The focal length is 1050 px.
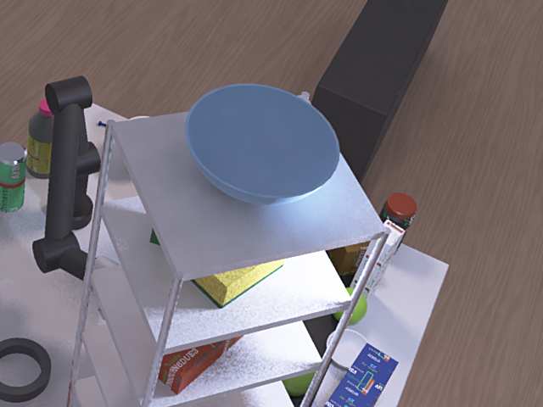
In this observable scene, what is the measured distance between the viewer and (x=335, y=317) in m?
1.840

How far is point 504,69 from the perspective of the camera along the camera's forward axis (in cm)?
344.9

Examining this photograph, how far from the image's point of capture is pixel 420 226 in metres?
2.894

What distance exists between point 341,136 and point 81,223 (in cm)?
100.6

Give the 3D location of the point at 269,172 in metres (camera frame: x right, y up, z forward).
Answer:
(-0.002, 0.033, 1.113)

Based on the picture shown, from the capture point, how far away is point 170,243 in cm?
102.6

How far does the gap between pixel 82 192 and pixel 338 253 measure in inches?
18.62

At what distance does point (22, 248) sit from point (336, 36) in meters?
1.790

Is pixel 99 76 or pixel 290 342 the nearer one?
pixel 290 342

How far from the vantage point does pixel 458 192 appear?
301.8cm

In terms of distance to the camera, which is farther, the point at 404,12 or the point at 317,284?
the point at 404,12

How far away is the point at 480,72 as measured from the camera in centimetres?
341.0

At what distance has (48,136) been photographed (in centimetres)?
184.3

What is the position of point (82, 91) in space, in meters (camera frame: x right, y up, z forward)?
(-0.308, 0.182, 1.708)

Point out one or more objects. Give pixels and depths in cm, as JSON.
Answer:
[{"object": "can", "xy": [12, 176], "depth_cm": 178.3}, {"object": "bottle", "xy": [40, 142], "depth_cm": 185.3}]

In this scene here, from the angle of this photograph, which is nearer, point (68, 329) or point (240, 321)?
point (240, 321)

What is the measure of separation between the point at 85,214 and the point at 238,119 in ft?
2.550

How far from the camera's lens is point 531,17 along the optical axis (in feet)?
12.075
